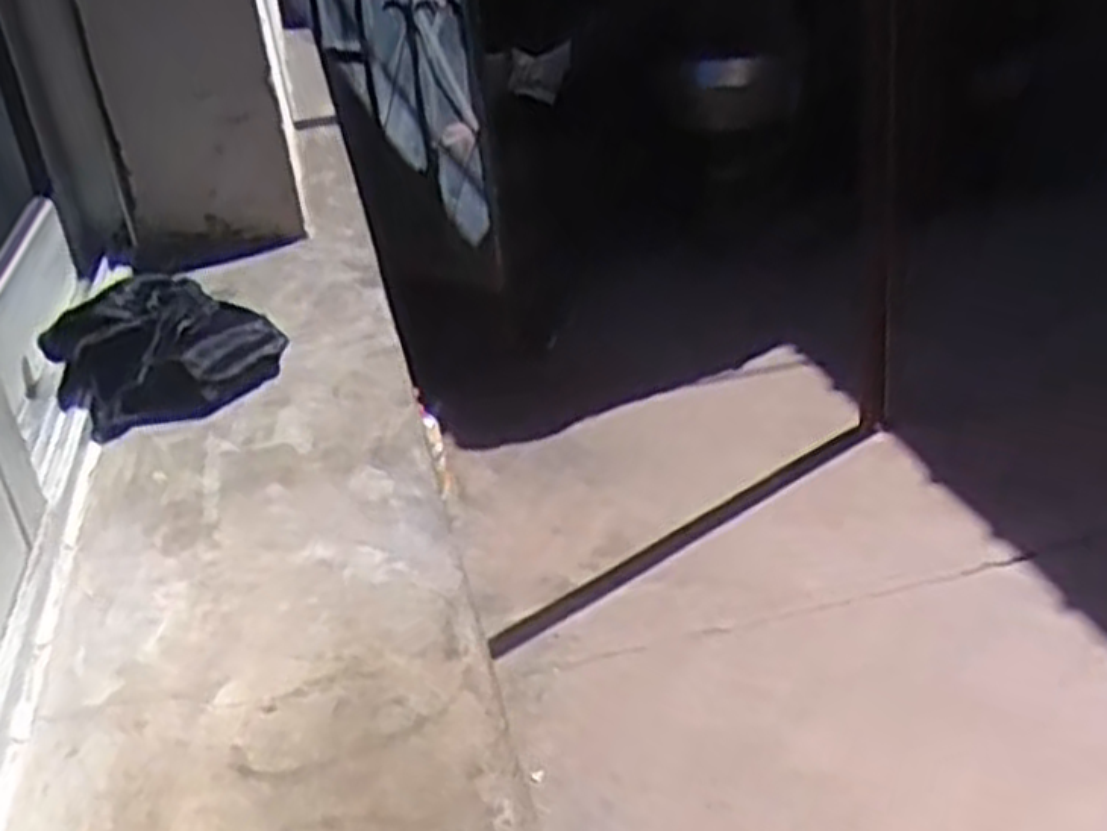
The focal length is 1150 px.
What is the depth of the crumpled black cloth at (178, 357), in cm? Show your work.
Endpoints: (58, 407), (284, 332)
Actual size ≈ 16.0 cm
Size in the image = √((284 − 58)² + (407 − 332)²) = 238 px
Distance = focal length × actual size ÷ size in the image = 1150 × 16.0 ÷ 238 = 77.3 cm
